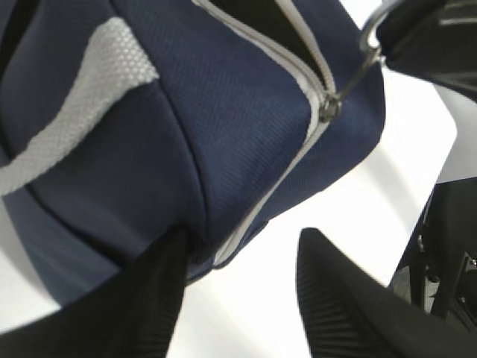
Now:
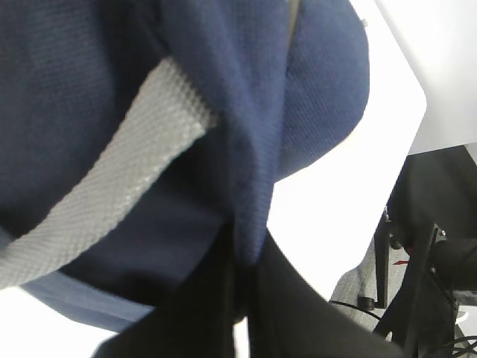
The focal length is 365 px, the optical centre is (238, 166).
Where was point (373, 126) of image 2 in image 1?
[399, 153]
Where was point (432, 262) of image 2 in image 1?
[462, 290]
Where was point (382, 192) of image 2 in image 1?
[409, 218]
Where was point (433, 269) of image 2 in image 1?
[462, 299]
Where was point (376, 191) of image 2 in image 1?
[402, 217]
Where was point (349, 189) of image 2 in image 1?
[374, 214]
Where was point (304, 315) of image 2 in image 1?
on the gripper
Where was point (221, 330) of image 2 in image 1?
on the gripper
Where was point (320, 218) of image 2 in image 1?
[344, 240]
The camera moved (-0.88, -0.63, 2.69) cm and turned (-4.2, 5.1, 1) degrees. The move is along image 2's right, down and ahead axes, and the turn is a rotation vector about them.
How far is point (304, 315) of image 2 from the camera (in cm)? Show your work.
In image 1: it moves with the camera, so can't triangulate
Estimated depth ≈ 6.8 cm
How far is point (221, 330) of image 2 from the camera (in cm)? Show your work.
In image 1: it moves with the camera, so can't triangulate
Estimated depth ≈ 6.2 cm
